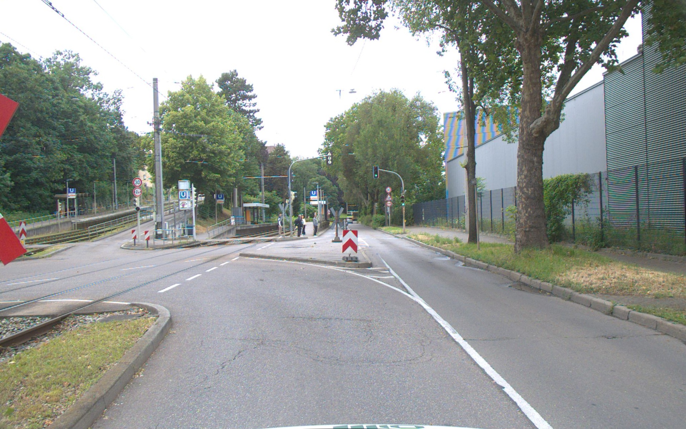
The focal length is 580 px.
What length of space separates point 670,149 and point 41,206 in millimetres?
68812

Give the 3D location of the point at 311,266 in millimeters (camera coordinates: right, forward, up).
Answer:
(-1181, 18239, -1672)

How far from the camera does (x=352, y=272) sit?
1635 centimetres

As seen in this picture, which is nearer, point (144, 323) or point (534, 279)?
point (144, 323)

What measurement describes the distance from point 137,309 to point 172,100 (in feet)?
161

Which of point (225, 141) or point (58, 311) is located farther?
point (225, 141)

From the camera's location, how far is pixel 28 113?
62285 millimetres

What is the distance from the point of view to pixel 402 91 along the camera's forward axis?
73390 millimetres

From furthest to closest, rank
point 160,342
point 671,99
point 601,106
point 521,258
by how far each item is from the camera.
point 601,106, point 671,99, point 521,258, point 160,342

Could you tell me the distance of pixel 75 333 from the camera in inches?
307

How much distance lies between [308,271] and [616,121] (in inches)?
644

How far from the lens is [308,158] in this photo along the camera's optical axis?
42.8 metres

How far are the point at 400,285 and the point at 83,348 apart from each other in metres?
8.27

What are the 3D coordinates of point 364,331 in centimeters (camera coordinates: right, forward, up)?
(21, 793, -158)

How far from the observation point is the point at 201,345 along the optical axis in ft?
22.9

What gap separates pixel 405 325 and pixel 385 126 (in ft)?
187

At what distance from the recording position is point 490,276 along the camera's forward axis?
15.7 m

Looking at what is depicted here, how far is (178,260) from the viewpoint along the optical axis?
884 inches

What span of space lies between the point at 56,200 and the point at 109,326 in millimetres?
70977

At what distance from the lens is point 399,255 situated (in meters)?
24.2

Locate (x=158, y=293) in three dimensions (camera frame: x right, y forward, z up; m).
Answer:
(-3.92, 11.90, -1.61)

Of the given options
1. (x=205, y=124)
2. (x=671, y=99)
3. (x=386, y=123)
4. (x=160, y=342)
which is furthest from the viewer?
(x=386, y=123)

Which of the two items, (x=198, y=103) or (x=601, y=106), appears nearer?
(x=601, y=106)
